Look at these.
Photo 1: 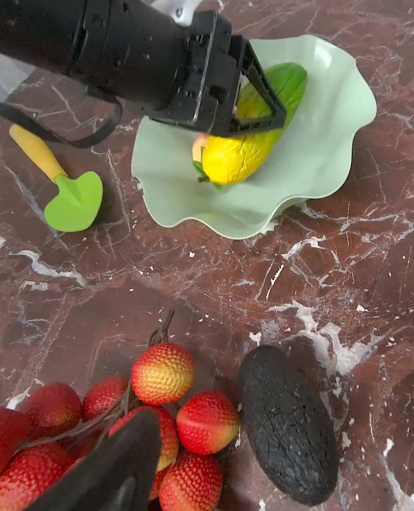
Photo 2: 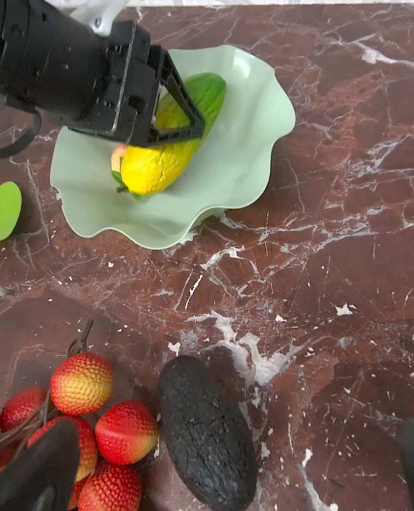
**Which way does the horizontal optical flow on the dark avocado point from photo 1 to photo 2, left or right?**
Left

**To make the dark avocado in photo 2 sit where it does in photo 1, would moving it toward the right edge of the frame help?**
Yes

